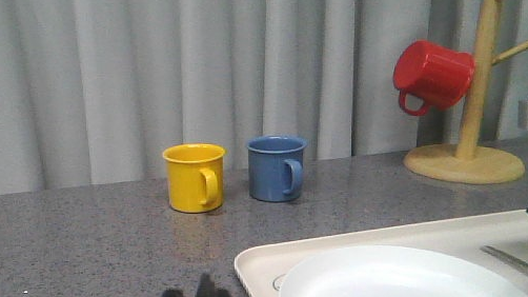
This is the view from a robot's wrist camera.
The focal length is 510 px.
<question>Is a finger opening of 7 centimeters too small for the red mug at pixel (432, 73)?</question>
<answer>Yes</answer>
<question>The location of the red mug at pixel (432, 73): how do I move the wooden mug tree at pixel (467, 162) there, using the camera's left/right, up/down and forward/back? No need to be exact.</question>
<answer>Left by 8 centimeters, then up by 11 centimeters, then back by 7 centimeters</answer>
